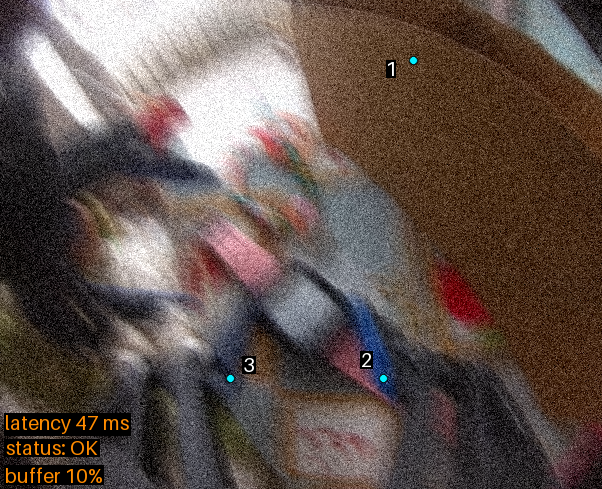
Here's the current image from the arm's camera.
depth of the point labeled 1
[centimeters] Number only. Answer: 6.6
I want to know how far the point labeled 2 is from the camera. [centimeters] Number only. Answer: 6.5
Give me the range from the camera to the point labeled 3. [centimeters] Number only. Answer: 6.7
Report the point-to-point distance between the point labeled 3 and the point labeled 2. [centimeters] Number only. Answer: 5.2
